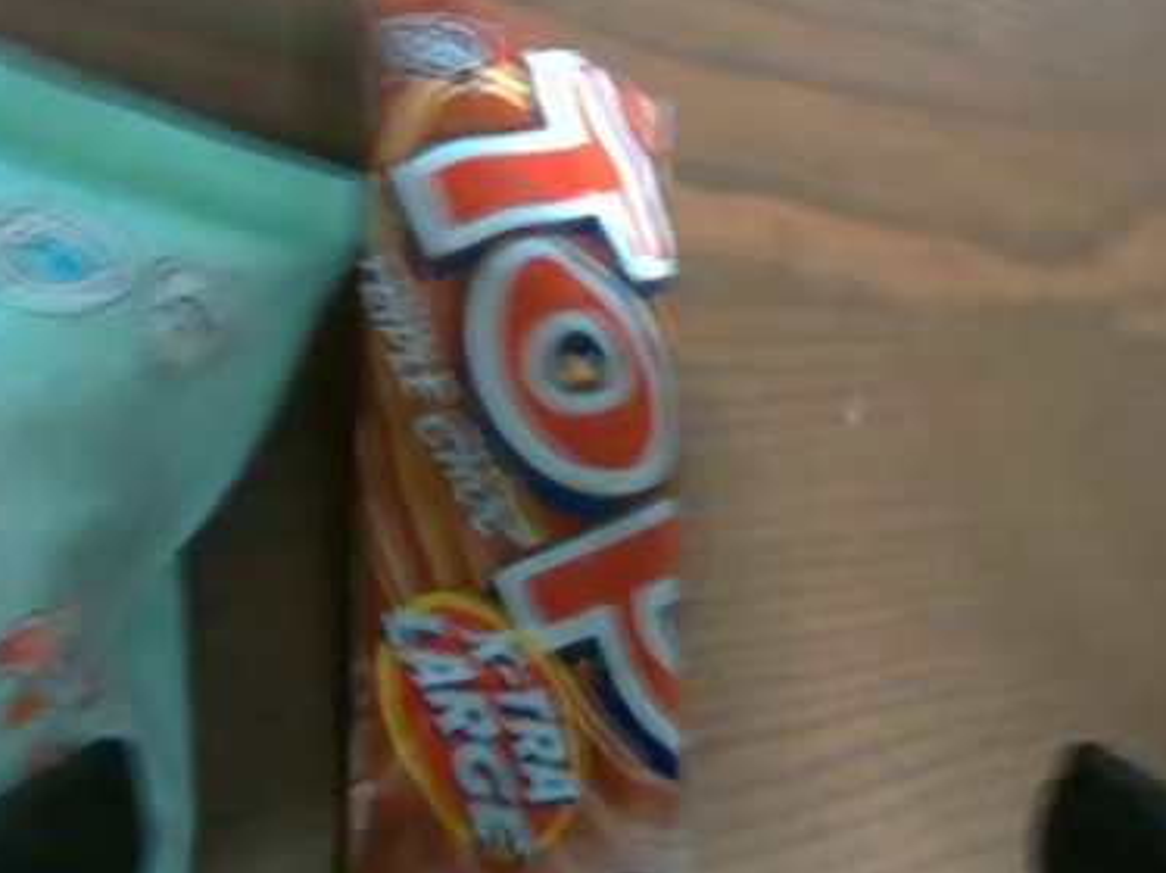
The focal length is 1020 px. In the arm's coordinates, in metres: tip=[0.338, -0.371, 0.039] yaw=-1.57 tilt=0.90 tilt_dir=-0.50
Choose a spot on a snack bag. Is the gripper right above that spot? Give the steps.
Snack bag: pixel (512, 852)
Spot straight below the gripper: (444, 792)
Offset right in the picture ≈ 0.008 m
Offset up in the picture ≈ -0.006 m
Picture right, in the arm's axes = (cos(yaw), sin(yaw)) = (cos(-1.57), sin(-1.57)) = (0.001, -1.000)
Picture up, in the arm's axes = (-sin(yaw), cos(yaw)) = (1.000, 0.001)
Move = offset right * picture right + offset up * picture up = 0.008 * (0.001, -1.000) + (-0.006) * (1.000, 0.001) = (-0.006, -0.008) m
Goal = tip + move = (0.338, -0.371) + (-0.006, -0.008) = (0.332, -0.379) m
Distance to move = sqrt((-0.006)^2 + (-0.008)^2) = 0.010 m
Lined up (within 0.02 m)? 0.010 < 0.02, so yes
